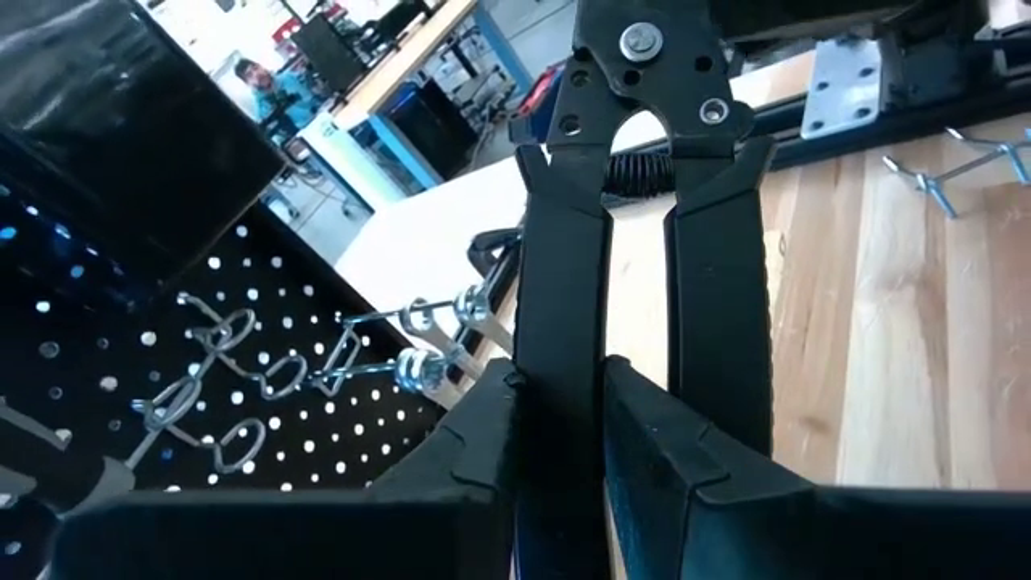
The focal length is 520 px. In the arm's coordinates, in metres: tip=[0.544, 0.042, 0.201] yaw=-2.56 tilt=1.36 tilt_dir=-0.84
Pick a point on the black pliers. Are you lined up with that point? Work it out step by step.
Black pliers: at (720, 290)
Spot straight below the gripper: (567, 384)
Error right in the picture: about 0.036 m
Error up in the picture: about -0.002 m
Picture right, in the arm's axes = (cos(yaw), sin(yaw)) = (cos(-2.56), sin(-2.56)) = (-0.836, -0.549)
Picture up, in the arm's axes = (-sin(yaw), cos(yaw)) = (0.549, -0.836)
Move = error right * picture right + error up * picture up = 0.036 * (-0.836, -0.549) + (-0.002) * (0.549, -0.836) = (-0.031, -0.018) m
Target = tip + move = (0.544, 0.042) + (-0.031, -0.018) = (0.513, 0.024) m
Length of the move = sqrt((-0.031)^2 + (-0.018)^2) = 0.036 m
Lined up (within 0.02 m)? 0.036 >= 0.02, so no
